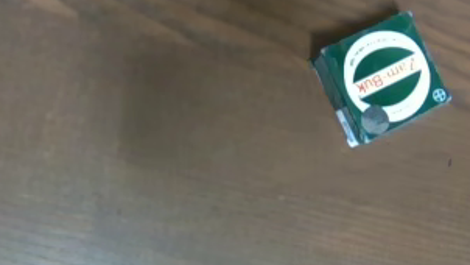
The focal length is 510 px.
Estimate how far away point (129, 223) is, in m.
0.307
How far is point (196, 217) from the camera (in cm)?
31.2
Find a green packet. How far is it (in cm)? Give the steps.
Position in the image: (383, 84)
Edges: (331, 102), (429, 55)
Span in the image = √((429 − 331)² + (102 − 55)²) = 109 px
True span ≈ 6.6 cm
Distance from the camera = focal length × true span ÷ span in the image = 510 × 6.6 ÷ 109 = 30.9 cm
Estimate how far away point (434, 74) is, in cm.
31.0
